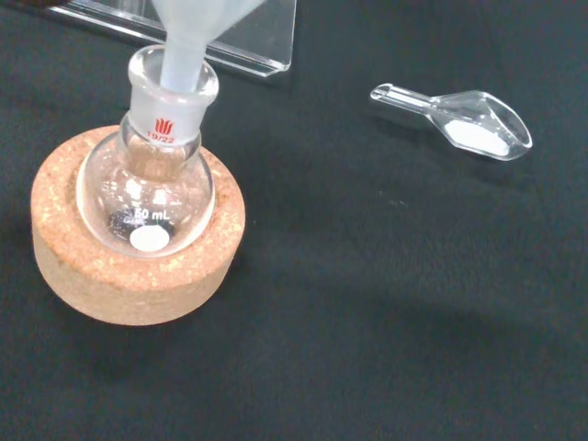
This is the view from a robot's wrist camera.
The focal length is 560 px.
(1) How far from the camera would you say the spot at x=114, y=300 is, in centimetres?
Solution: Approximately 19.7 centimetres.
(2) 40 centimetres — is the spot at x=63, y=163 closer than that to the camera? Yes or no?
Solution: Yes.
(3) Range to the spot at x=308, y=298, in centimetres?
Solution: Approximately 24.9 centimetres.
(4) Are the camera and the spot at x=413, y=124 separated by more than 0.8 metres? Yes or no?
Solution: No.
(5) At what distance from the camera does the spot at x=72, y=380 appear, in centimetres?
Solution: Approximately 19.6 centimetres.
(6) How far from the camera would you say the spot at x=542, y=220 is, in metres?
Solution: Approximately 0.336 metres.
